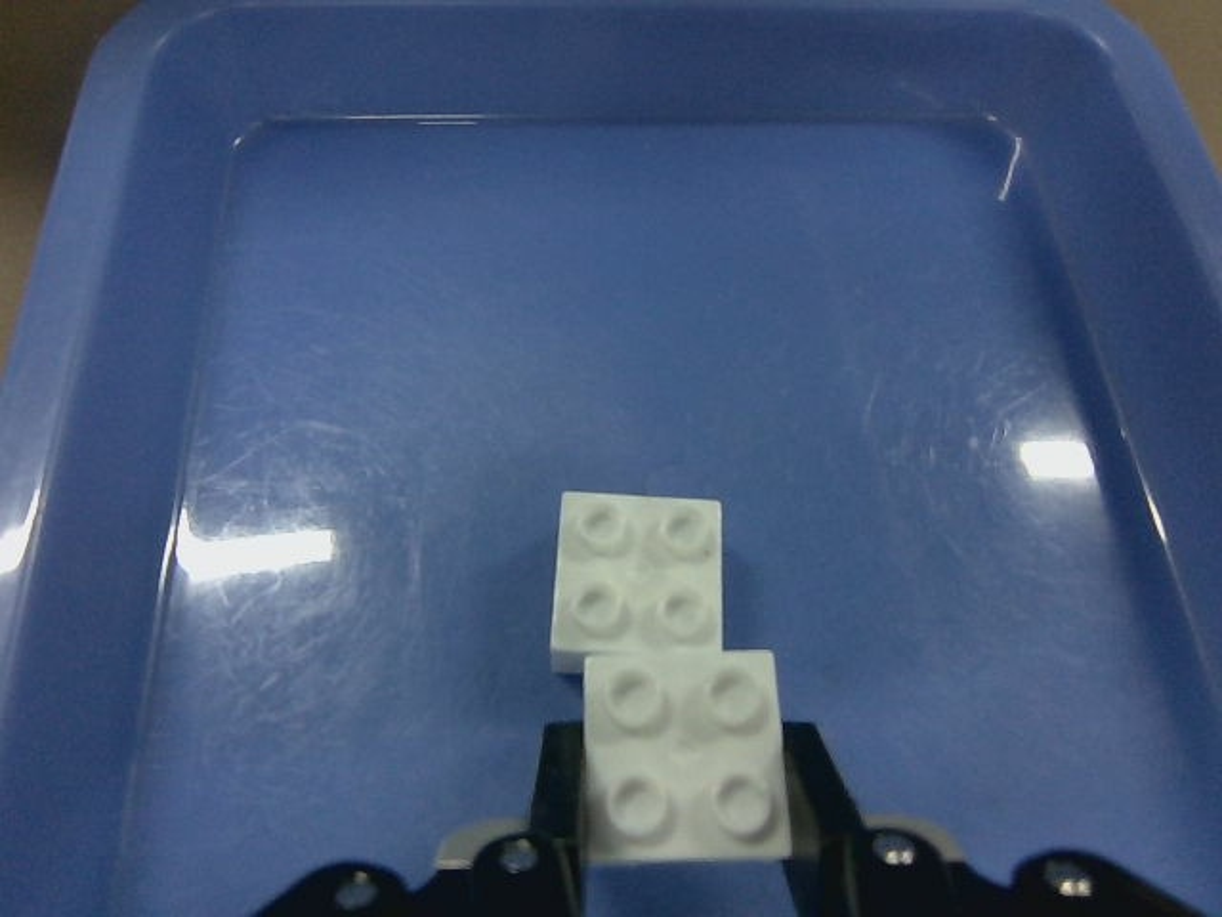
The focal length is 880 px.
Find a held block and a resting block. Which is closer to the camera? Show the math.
Held block: at (686, 757), depth ≈ 13.8 cm
Resting block: at (638, 583), depth ≈ 16.6 cm
Compare the depths: 13.8 < 16.6
Closer: held block
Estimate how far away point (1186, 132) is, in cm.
21.5
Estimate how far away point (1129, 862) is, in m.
0.17
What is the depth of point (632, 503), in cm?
17.3
